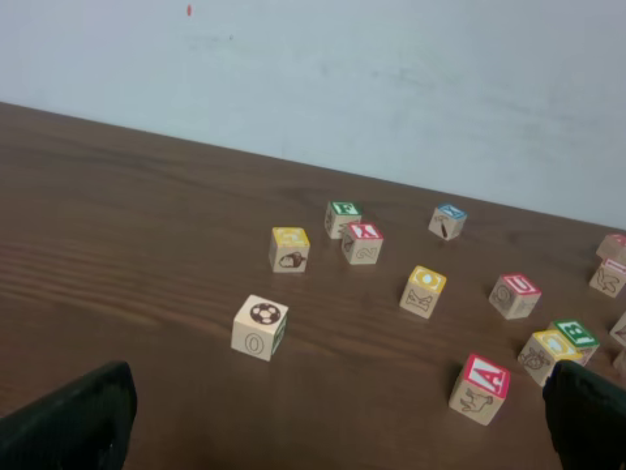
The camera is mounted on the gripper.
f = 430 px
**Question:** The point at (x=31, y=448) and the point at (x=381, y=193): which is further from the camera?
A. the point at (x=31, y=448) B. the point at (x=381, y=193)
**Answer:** B.

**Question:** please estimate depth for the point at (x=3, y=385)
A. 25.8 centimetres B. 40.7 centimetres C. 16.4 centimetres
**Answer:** A.

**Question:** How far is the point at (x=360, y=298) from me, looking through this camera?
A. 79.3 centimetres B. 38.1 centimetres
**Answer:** B.

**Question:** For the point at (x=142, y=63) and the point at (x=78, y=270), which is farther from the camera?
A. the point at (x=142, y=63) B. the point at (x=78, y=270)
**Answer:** A.

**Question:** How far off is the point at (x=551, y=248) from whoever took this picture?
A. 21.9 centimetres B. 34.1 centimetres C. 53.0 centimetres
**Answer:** C.

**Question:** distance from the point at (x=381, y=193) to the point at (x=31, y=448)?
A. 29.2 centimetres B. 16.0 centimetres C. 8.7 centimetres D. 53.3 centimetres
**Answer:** D.

